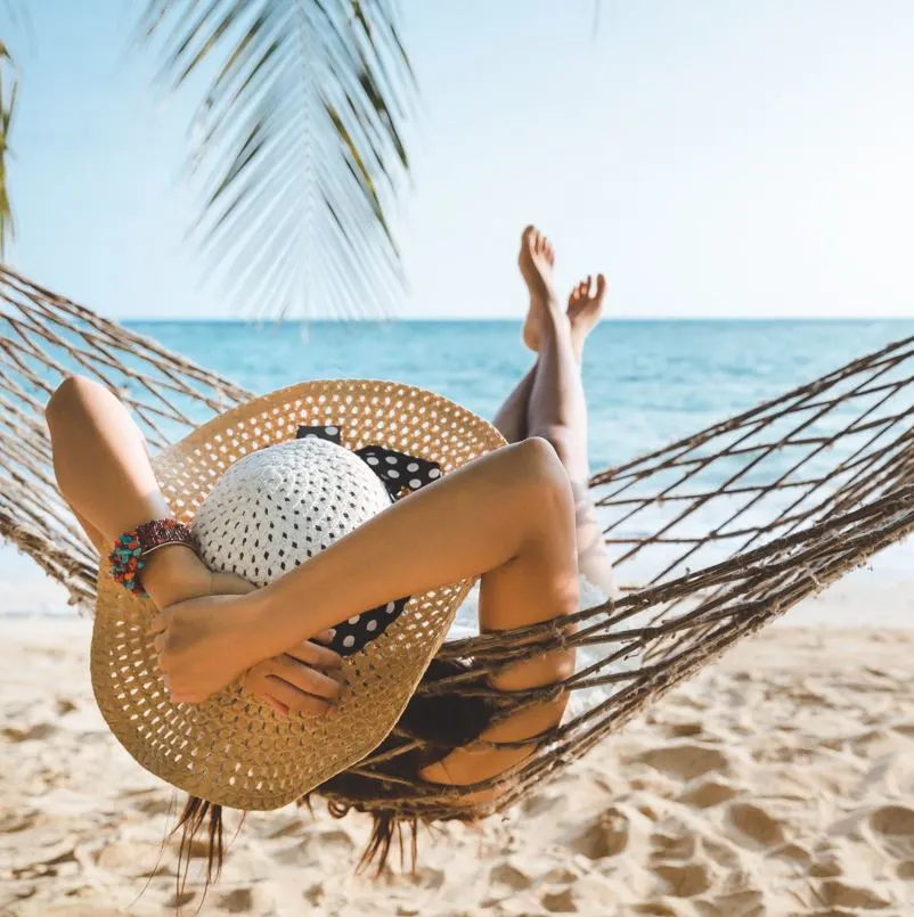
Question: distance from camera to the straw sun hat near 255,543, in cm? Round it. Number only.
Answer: 134

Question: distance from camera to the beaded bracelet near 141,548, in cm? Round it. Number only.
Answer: 135

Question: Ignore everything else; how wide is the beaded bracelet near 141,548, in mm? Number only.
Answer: 77

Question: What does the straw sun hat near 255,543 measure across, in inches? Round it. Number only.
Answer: 16

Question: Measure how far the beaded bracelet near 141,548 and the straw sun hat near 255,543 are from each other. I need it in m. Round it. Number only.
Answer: 0.10

